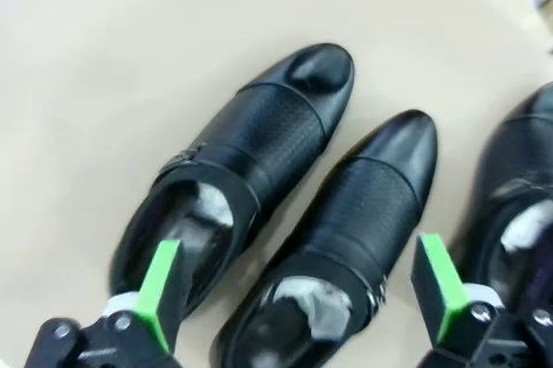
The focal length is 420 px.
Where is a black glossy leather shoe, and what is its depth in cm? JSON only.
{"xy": [215, 194], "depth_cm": 25.4}
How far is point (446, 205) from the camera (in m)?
0.361
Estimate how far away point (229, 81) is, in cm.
36.8
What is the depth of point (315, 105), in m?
0.324
